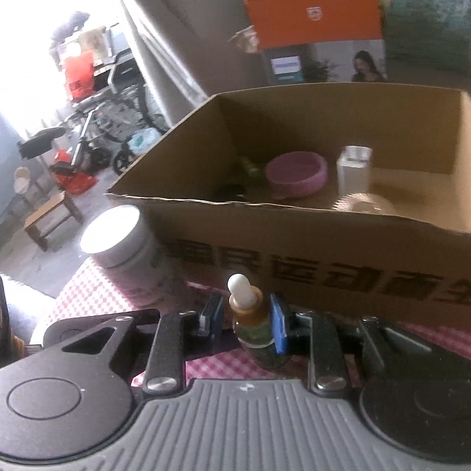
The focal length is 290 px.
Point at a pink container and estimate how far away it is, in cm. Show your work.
Location: (295, 173)
Edges: (266, 177), (327, 171)
Size in pixels = √((327 − 266)² + (177 − 171)²) = 61 px
Physical size ≈ 6.9 cm
Distance from the camera = focal length × physical size ÷ size in pixels = 290 × 6.9 ÷ 61 = 32.8 cm
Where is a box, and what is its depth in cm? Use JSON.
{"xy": [321, 31], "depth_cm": 74.3}
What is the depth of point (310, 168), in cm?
32.7
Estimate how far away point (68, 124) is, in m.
1.45
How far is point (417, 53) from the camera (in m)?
1.08
